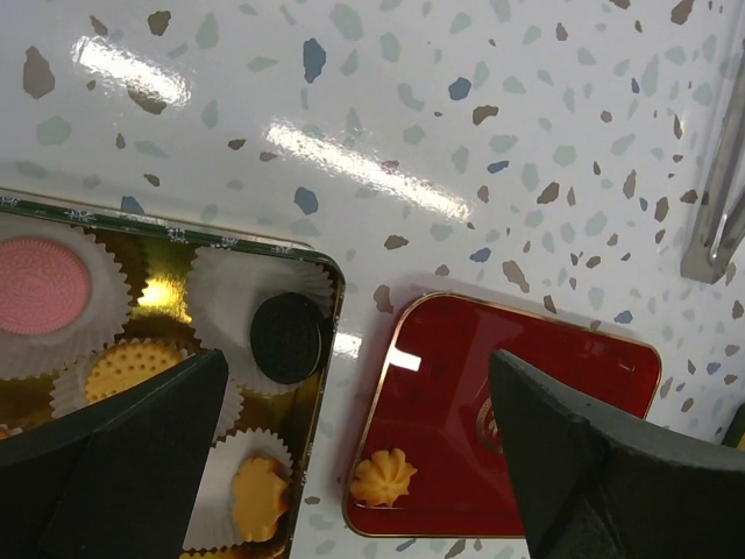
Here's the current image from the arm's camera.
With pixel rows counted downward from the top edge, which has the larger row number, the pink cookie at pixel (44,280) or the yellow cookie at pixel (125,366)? the yellow cookie
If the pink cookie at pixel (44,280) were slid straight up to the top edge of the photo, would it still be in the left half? yes
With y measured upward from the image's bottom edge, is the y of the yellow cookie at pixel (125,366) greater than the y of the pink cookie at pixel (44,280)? no
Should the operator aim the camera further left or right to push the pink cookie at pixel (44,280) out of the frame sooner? right
